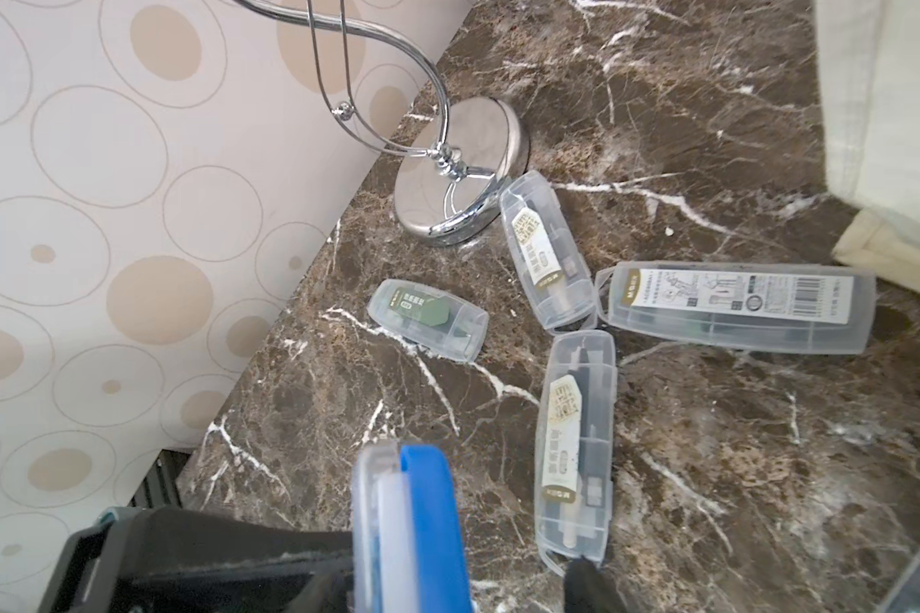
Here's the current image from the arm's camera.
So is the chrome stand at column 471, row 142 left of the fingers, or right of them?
Right

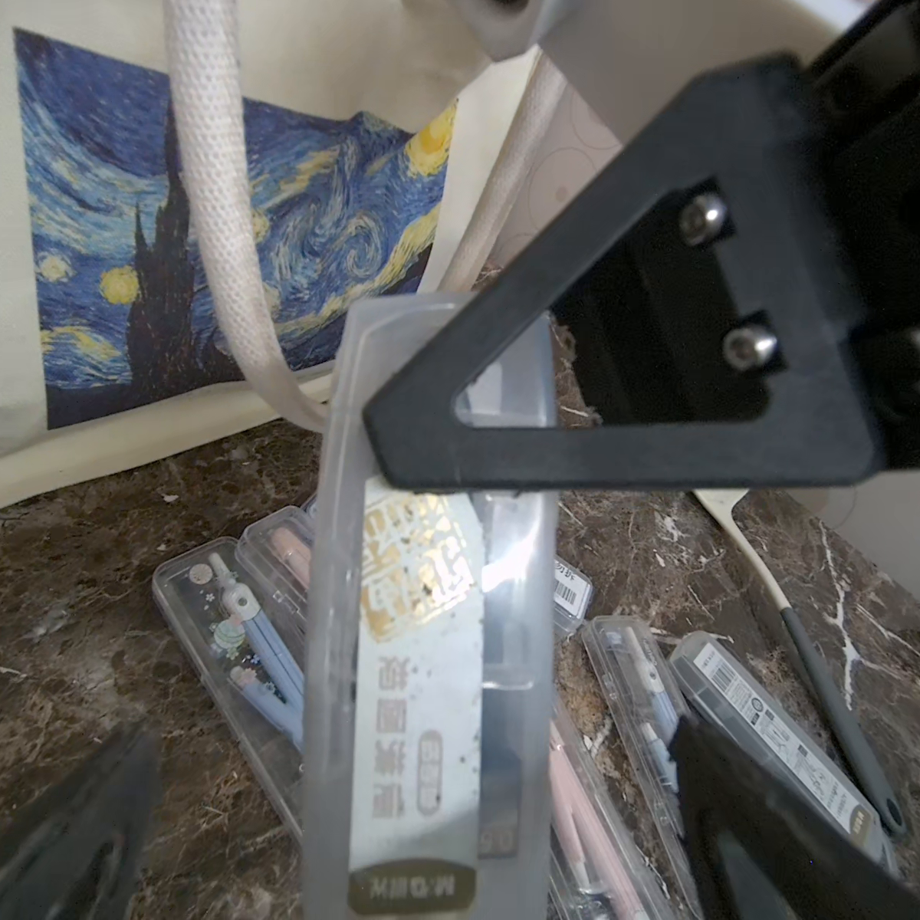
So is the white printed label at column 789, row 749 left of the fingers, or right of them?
Right

